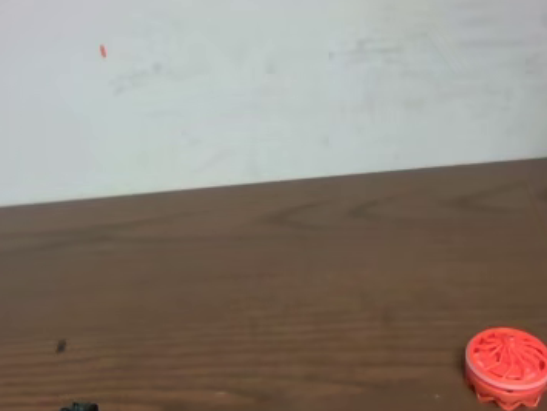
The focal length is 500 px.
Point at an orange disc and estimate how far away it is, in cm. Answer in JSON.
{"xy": [507, 357], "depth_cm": 30.4}
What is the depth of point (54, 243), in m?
0.523
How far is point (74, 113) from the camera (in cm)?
54.9
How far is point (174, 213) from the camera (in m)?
0.561
